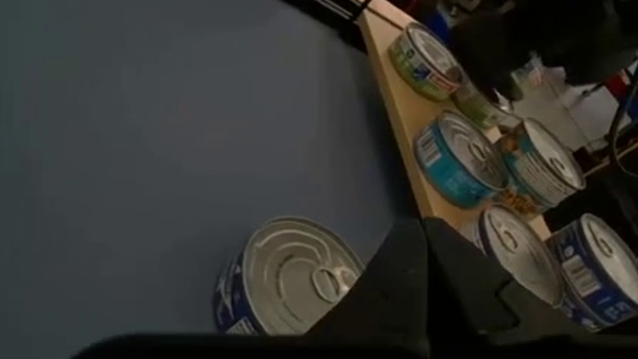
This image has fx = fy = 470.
The spot at pixel (168, 70) lies at roughly 33.4 centimeters from the camera.
Taking depth into account, the spot at pixel (408, 193) and the spot at pixel (78, 161) are 27.2 centimeters apart.
The z-distance from the camera to the spot at pixel (138, 241) is 25.0 centimeters.
Relative to the camera, the spot at pixel (78, 161) sits at a depth of 25.6 centimeters.
From the viewpoint of this photo, the spot at pixel (155, 281) is 24.3 centimeters away.
In this image, the depth of the spot at pixel (499, 248) is roughly 31.4 centimeters.
